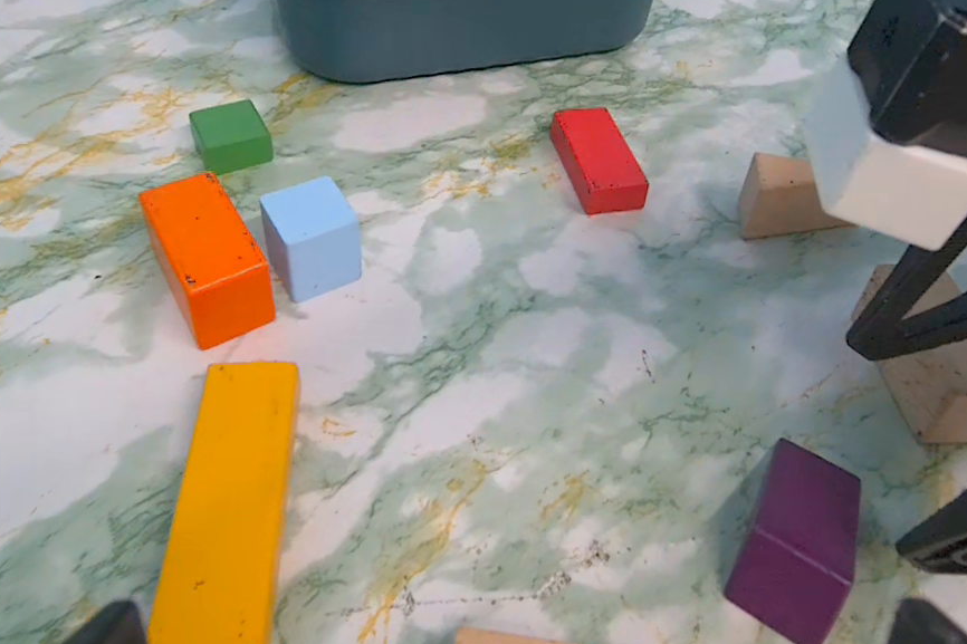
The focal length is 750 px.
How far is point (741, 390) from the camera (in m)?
0.29
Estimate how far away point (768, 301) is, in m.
0.32
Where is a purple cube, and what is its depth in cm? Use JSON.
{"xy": [790, 583], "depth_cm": 21.8}
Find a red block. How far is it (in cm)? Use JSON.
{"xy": [595, 155], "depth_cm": 36.3}
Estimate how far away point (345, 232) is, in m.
0.29
